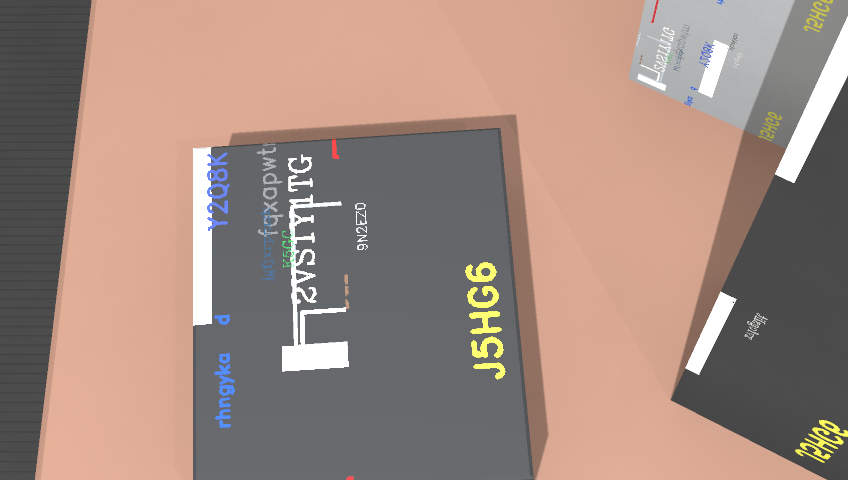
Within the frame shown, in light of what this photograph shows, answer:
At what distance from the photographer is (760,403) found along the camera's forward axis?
31.1 cm

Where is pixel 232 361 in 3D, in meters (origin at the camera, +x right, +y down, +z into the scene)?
(-0.042, 0.027, 0.314)

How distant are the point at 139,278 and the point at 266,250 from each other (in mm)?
46

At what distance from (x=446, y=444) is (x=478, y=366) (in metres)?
0.02

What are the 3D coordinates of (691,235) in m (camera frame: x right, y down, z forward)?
(0.067, -0.001, 0.356)

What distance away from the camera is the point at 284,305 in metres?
0.32

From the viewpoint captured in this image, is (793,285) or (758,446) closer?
(793,285)

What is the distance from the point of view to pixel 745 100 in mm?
354

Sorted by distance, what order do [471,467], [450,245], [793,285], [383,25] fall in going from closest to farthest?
[793,285], [471,467], [450,245], [383,25]

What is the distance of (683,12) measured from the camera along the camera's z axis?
13.20 inches

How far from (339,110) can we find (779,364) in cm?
13.9

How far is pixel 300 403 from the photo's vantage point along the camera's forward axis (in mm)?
310

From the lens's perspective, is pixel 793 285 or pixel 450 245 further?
pixel 450 245

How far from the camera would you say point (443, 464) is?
0.30 metres

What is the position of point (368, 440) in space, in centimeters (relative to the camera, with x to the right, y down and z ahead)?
(-1.2, 4.3, 30.6)

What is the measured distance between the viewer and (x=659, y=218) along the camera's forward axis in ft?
1.17

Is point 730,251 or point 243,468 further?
point 730,251

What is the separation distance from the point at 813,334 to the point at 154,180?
0.17 m

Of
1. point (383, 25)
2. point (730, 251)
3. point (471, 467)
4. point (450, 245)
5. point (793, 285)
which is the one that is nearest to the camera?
point (793, 285)

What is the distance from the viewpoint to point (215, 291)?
321mm

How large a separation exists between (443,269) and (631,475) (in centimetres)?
6.6

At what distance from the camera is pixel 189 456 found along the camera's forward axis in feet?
1.10

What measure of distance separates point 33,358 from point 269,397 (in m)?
0.95
